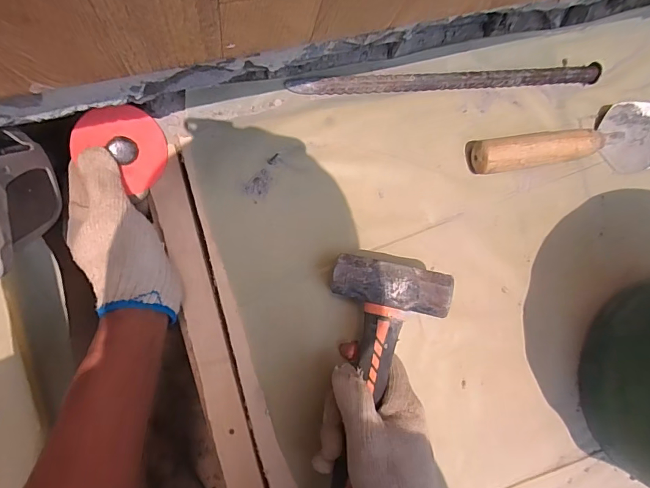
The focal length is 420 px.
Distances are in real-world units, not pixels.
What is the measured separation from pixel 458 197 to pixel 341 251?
0.14 meters

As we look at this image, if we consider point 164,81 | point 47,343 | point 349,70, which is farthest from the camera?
point 349,70

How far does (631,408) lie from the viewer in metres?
0.38

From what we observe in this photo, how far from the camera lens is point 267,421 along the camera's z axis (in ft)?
1.27

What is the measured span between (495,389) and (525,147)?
0.24m

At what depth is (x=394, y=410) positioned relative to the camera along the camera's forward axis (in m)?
0.35

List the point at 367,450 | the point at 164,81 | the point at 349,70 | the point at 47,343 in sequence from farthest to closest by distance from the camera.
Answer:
the point at 349,70 > the point at 47,343 > the point at 367,450 > the point at 164,81

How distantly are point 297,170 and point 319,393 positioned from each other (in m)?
0.21

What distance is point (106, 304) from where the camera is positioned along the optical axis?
319mm

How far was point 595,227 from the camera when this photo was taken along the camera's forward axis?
0.45 meters

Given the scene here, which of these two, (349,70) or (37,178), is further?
(349,70)

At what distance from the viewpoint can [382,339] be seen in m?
0.36

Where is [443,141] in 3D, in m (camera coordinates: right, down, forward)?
(0.120, -0.104, 0.434)

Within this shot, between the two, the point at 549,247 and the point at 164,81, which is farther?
the point at 549,247

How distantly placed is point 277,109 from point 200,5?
0.22 meters

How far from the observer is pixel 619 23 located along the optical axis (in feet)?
1.49

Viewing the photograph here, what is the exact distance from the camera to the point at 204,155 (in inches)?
15.26

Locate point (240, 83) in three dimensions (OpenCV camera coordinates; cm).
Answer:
(-8.0, -15.1, 39.3)

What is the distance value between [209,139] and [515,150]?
28.8cm

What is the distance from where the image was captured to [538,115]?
0.45m

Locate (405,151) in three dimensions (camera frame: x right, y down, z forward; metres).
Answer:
(0.081, -0.093, 0.426)

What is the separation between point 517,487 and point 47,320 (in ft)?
1.58
